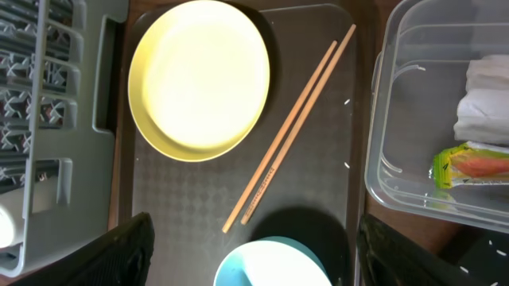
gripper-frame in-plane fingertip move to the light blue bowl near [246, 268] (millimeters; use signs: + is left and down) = +7, +175
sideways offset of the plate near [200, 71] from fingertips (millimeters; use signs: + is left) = +64
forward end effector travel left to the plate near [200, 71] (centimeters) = 25
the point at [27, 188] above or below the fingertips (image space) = above
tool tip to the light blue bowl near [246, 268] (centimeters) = 22
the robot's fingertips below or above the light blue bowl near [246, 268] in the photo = above
